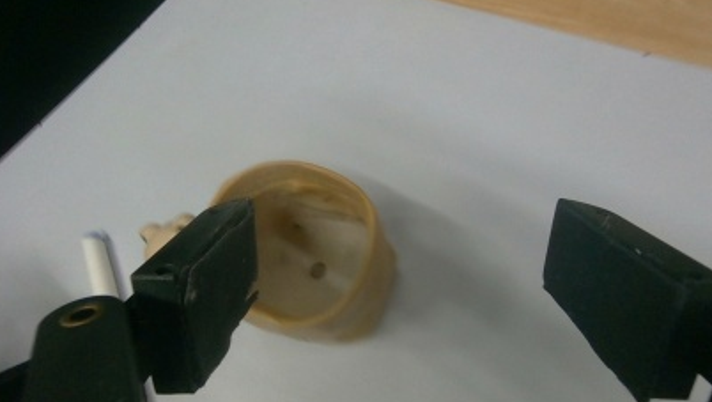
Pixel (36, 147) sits 33 cm from the camera.
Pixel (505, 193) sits 22 cm from the camera.
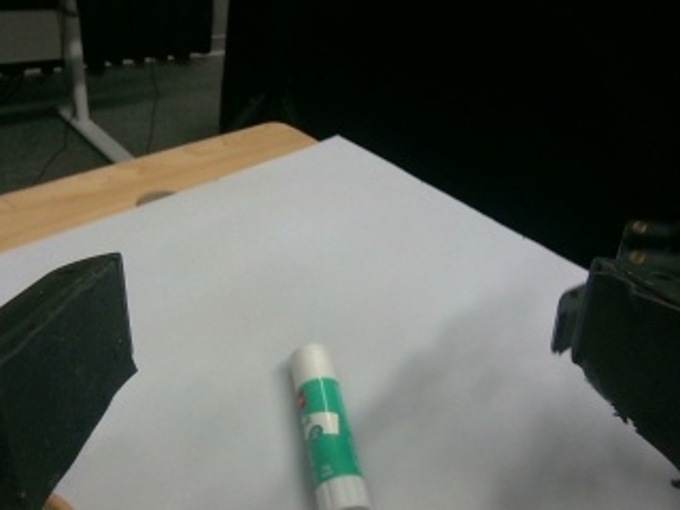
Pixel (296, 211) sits 43 cm from the camera.
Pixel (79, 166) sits 145 cm from the camera.
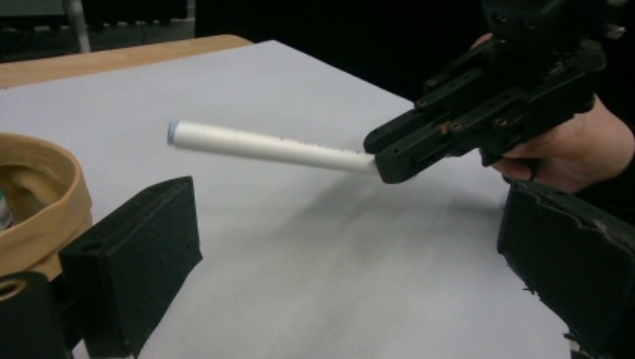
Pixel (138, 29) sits 211 cm from the camera.
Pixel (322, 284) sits 22 cm from the camera.
